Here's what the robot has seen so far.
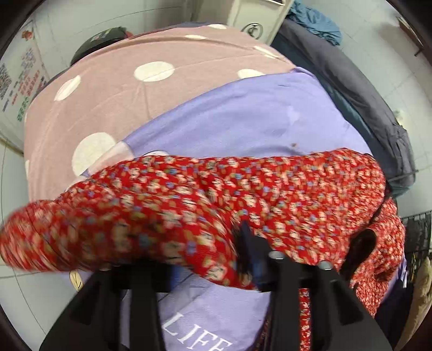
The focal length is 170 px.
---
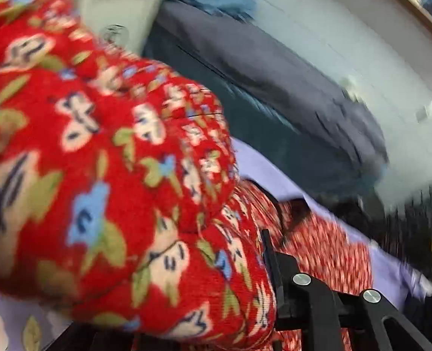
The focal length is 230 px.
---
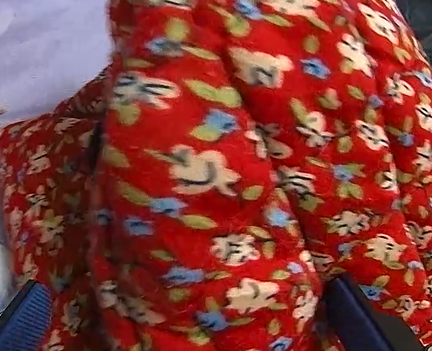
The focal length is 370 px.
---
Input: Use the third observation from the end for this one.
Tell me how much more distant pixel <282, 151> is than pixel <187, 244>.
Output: 14.0 centimetres
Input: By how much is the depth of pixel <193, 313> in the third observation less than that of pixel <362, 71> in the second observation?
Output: 94.8 centimetres
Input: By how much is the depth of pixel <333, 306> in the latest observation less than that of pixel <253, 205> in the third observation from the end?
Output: 4.4 centimetres
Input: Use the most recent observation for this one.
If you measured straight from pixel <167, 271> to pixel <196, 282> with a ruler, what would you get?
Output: 0.8 centimetres
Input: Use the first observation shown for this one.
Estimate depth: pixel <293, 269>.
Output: 6.3 centimetres
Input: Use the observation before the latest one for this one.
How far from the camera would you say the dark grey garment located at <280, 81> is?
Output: 85.5 centimetres
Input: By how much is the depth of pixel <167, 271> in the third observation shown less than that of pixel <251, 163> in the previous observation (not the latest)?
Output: 40.3 centimetres
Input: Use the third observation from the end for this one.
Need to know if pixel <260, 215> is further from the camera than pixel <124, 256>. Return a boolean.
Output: true
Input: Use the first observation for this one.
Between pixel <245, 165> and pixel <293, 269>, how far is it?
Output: 11.8 centimetres
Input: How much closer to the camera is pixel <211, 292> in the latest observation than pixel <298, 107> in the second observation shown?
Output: 76.5 centimetres
